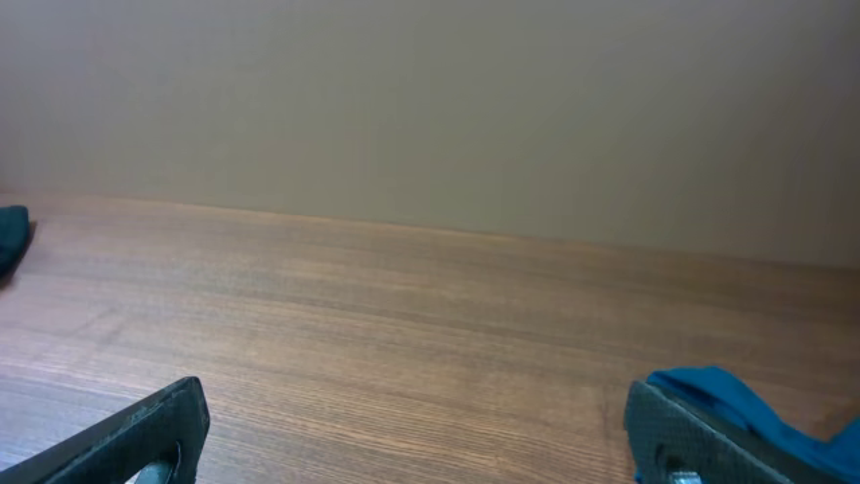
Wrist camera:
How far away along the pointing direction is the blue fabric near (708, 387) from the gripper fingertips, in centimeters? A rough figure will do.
Roughly 18 centimeters

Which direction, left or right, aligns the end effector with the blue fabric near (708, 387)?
Right

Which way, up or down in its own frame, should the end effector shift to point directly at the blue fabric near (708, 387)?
Down

